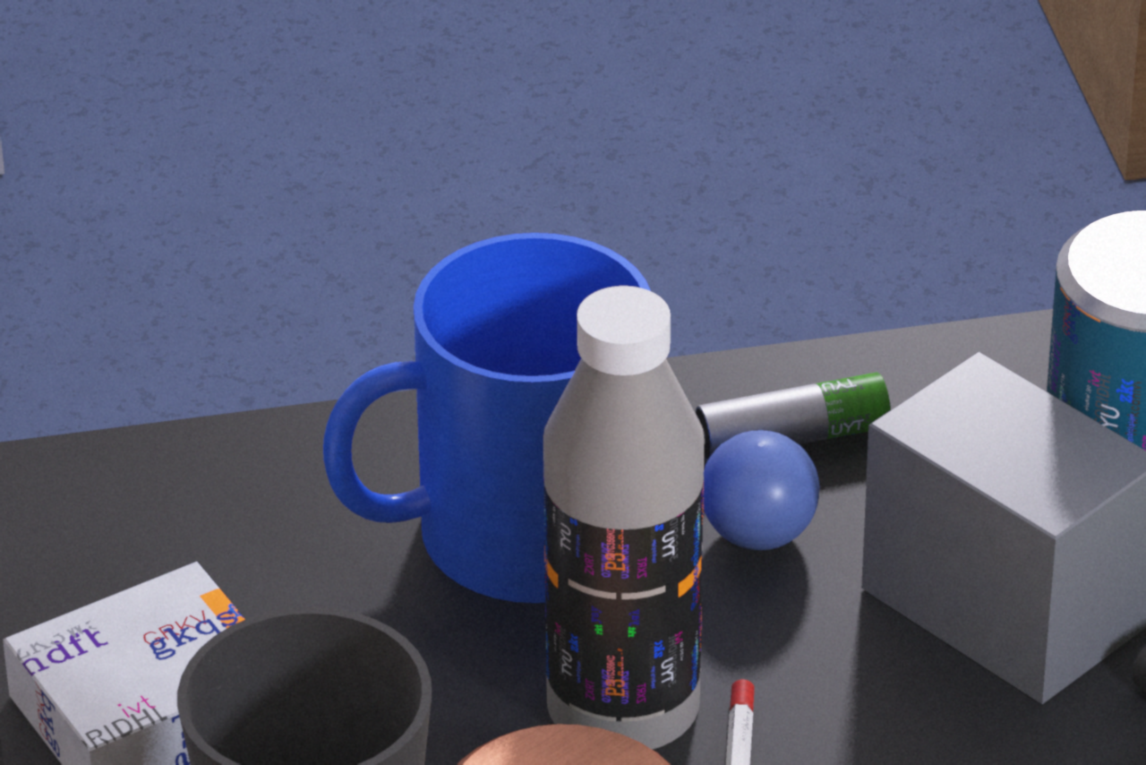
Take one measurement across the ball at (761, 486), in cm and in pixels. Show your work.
Actual span ≈ 4.2 cm
Endpoints: (761, 431), (761, 549)
Span in pixels = 549 - 431 = 118 px
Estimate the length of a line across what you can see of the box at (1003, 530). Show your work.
Actual span ≈ 9.5 cm
Endpoints: (936, 636), (1080, 412)
Span in pixels = √((1080 - 936)² + (636 - 412)²) = 266 px
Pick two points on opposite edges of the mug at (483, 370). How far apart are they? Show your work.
Actual span ≈ 11.9 cm
Endpoints: (425, 544), (530, 233)
Span in pixels = √((530 - 425)² + (544 - 233)²) = 328 px
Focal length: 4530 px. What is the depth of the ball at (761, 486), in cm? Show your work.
Depth = focal length × actual span / span in pixels = 4530 × 4.2 / 118 = 161.2 cm
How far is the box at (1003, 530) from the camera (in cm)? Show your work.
Depth = focal length × actual span / span in pixels = 4530 × 9.5 / 266 = 161.8 cm
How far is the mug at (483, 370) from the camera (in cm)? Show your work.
Depth = focal length × actual span / span in pixels = 4530 × 11.9 / 328 = 164.4 cm
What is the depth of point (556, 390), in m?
1.55
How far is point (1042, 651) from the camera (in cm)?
155.6
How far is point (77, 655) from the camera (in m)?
1.55
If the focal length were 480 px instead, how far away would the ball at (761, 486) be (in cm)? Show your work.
Depth = focal length × actual span / span in pixels = 480 × 4.2 / 118 = 17.1 cm
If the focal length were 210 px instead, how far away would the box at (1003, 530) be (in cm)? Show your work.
Depth = focal length × actual span / span in pixels = 210 × 9.5 / 266 = 7.5 cm
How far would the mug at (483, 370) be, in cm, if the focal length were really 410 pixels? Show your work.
Depth = focal length × actual span / span in pixels = 410 × 11.9 / 328 = 14.9 cm
